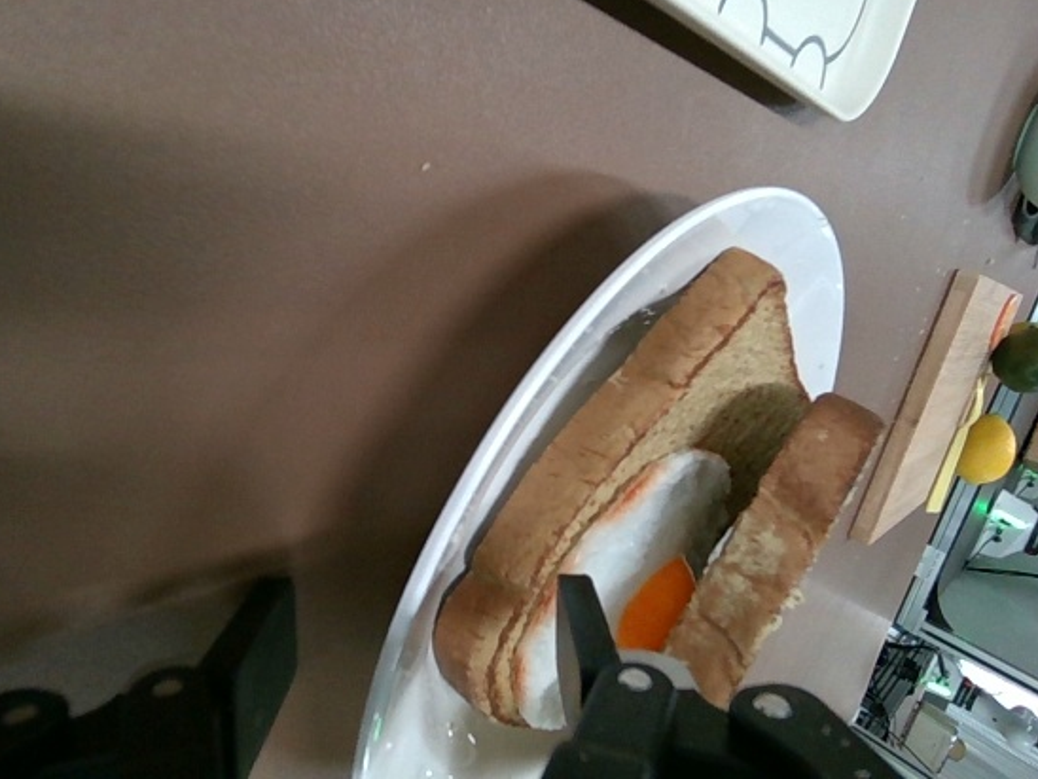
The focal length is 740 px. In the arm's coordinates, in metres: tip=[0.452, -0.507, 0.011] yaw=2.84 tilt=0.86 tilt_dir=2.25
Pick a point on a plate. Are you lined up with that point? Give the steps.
Plate: at (417, 713)
Where the gripper would land if lowered straight down: (380, 572)
Error right in the image ≈ -0.005 m (measured parallel to the ground, though from here the point appears right of the landing spot)
Error up in the image ≈ -0.032 m
Image right, in the arm's axes = (cos(yaw), sin(yaw)) = (cos(2.84), sin(2.84)) = (-0.955, 0.297)
Image up, in the arm's axes = (-sin(yaw), cos(yaw)) = (-0.297, -0.955)
Move = error right × image right + error up × image up = -0.005 × (-0.955, 0.297) + (-0.032) × (-0.297, -0.955) = (0.014, 0.029) m
New position = tip + move = (0.452, -0.507) + (0.014, 0.029) = (0.466, -0.478) m
Length of the move = √(0.014² + 0.029²) = 0.032 m
Lined up (within 0.02 m)? 0.032 ≥ 0.02, so no
